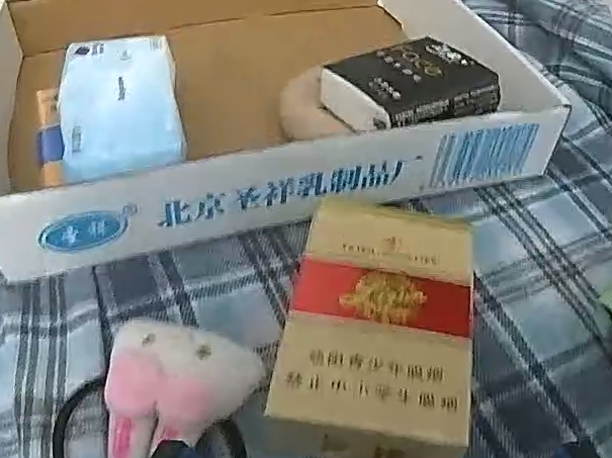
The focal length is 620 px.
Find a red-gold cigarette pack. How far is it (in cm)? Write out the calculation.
Location: (376, 335)
Edge pixels: (285, 322), (472, 353)
Size in the image = √((472 − 285)² + (353 − 322)²) = 190 px
Real size ≈ 5.6 cm
Depth = focal length × real size ÷ size in the image = 620 × 5.6 ÷ 190 = 18.3 cm
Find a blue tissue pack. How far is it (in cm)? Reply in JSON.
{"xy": [121, 107], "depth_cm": 20.1}
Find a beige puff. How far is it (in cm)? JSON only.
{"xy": [299, 105], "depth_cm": 26.4}
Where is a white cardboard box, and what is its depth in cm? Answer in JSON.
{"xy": [266, 203], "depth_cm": 22.4}
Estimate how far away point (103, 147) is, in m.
0.189
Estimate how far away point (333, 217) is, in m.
0.212
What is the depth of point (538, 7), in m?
0.336
